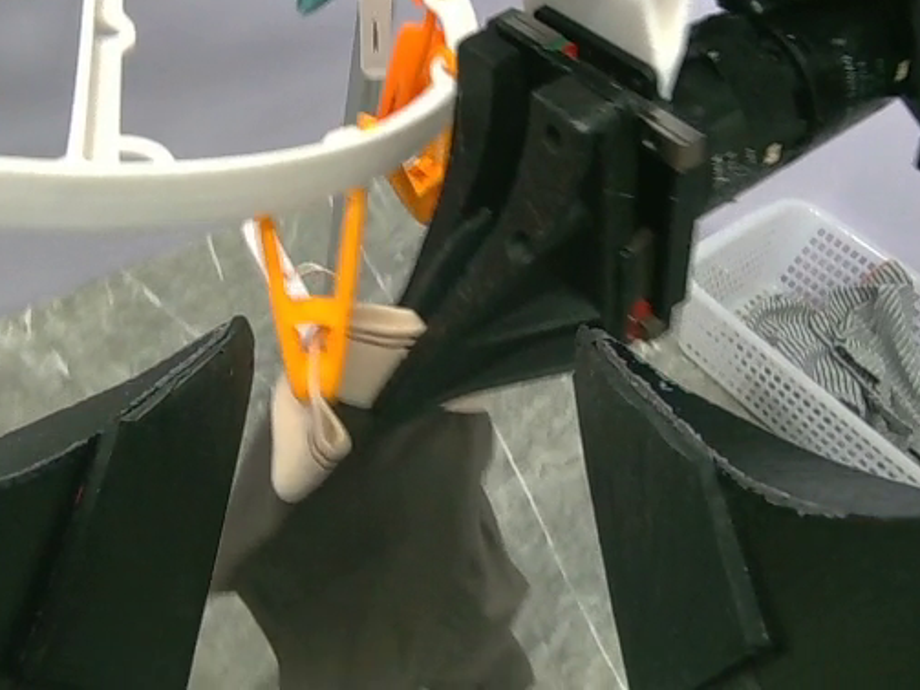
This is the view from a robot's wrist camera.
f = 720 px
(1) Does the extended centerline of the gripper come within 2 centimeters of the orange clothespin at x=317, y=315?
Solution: no
